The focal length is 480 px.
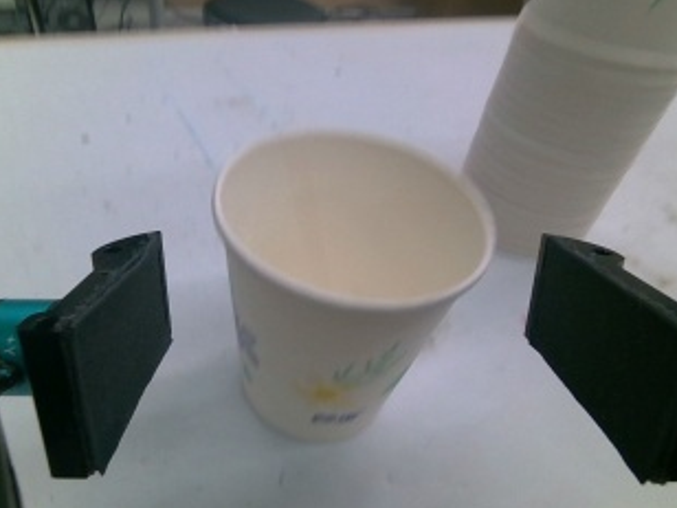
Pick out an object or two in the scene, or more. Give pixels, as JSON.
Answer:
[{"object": "cup", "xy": [350, 289]}]

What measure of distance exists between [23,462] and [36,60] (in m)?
0.30

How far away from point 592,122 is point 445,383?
12.1cm

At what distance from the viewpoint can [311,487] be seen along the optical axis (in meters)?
0.14

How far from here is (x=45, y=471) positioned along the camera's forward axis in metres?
0.13

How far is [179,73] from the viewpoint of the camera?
1.124 ft

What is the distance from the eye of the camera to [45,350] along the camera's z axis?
2.42 inches

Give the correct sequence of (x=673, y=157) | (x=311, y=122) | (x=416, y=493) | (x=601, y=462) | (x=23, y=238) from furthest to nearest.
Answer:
(x=673, y=157)
(x=311, y=122)
(x=23, y=238)
(x=601, y=462)
(x=416, y=493)

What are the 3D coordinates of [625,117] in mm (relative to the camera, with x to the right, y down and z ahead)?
(115, -55, 198)

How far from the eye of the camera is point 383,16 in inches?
104.09

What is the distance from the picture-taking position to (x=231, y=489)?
13.9 centimetres

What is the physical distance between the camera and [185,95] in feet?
1.04

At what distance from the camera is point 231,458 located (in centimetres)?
14.5

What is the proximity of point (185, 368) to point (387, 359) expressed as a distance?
0.08m

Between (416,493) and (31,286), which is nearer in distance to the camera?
(416,493)

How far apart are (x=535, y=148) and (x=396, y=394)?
0.406 ft

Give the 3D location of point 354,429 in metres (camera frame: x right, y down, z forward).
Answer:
(0.005, 0.056, 0.153)

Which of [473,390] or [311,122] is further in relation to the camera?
[311,122]
